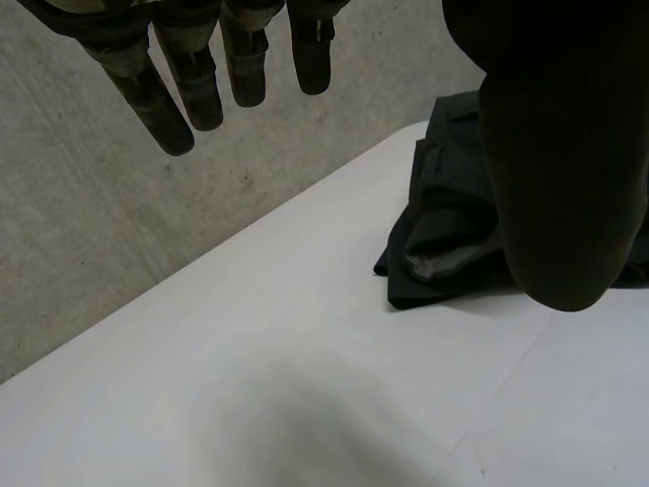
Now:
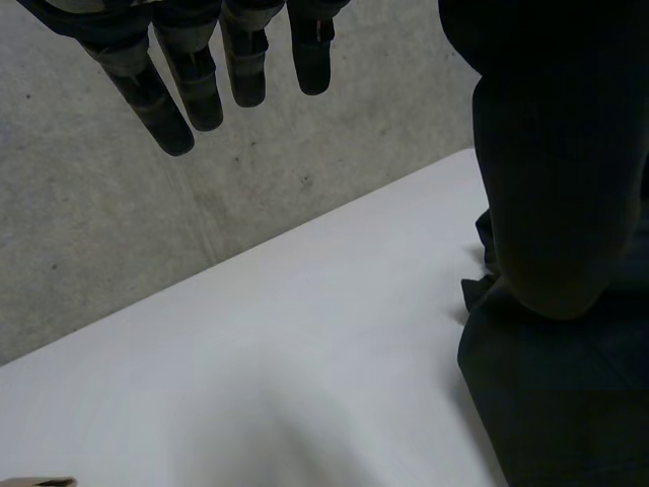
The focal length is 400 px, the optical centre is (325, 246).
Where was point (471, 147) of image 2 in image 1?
[412, 125]
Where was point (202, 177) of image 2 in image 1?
[132, 190]
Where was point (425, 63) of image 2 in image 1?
[352, 44]
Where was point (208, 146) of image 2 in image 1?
[133, 157]
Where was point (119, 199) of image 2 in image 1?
[41, 227]
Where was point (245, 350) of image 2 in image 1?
[197, 369]
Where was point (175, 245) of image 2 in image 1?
[114, 266]
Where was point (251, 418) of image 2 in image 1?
[207, 442]
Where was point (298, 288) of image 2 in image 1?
[248, 294]
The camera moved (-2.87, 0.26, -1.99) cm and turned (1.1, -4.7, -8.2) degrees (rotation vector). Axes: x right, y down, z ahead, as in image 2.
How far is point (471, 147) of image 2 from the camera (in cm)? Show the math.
Match in image 1: (412, 125)
Lens distortion: small
With the camera's turn undone = (412, 125) rotated by (-1.1, 4.7, 8.2) degrees = (463, 147)
Disparity in x = 463 - 471 = -8 px, too small to triangulate
Depth ≈ 95.2 cm
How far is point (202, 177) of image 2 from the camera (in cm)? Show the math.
Match in image 1: (132, 190)
Lens distortion: small
With the camera's turn undone = (132, 190) rotated by (-1.1, 4.7, 8.2) degrees = (180, 176)
Disparity in x = 180 - 202 = -22 px
Pixels from centre = 180 - 325 = -145 px
Depth = (focal length × move right - pixels from centre × move ahead) / disparity = (400 × (-2.87) - (-145) × (-1.99)) / (-22) = (-1148 - 288.55) / (-22) = -1436.55 / (-22) = 65.3 cm
